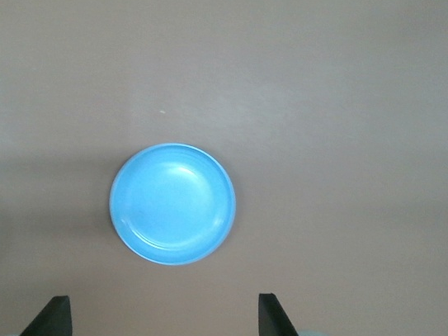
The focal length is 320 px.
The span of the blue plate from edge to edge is 20 cm.
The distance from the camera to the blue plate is 52 cm.
